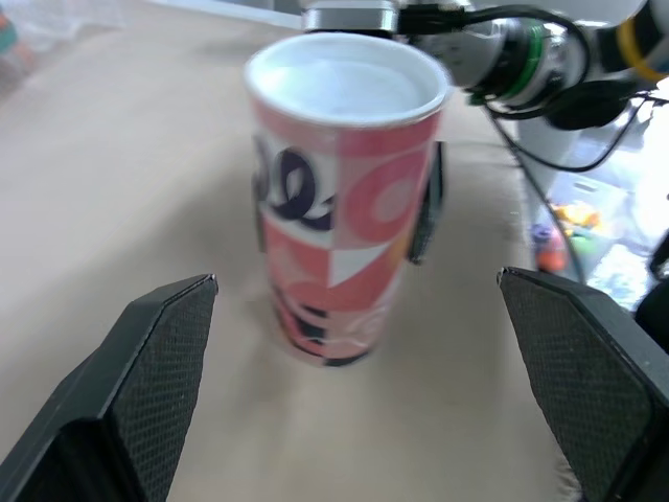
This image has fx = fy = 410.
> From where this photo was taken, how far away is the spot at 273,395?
209 mm.
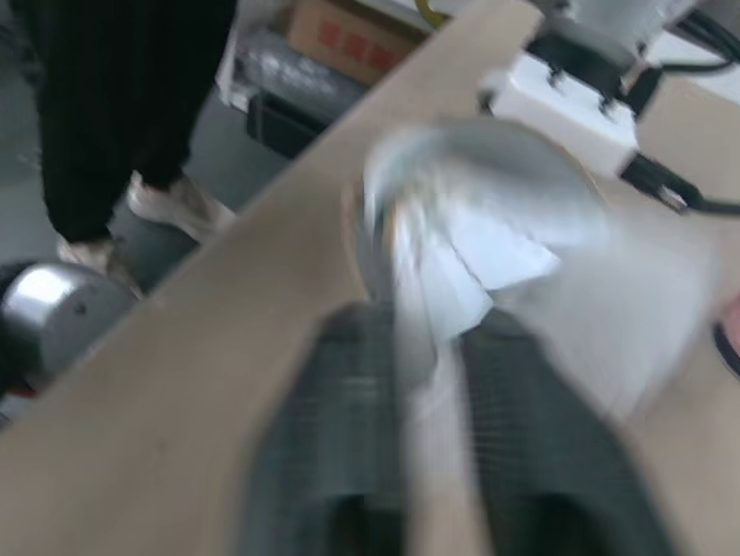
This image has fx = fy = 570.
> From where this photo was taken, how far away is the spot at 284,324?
276 mm.
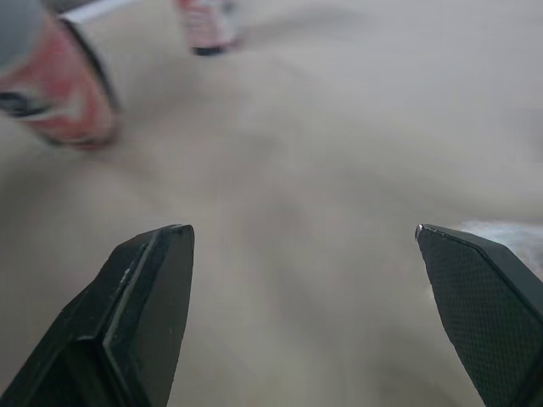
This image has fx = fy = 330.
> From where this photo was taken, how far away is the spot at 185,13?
358 mm.
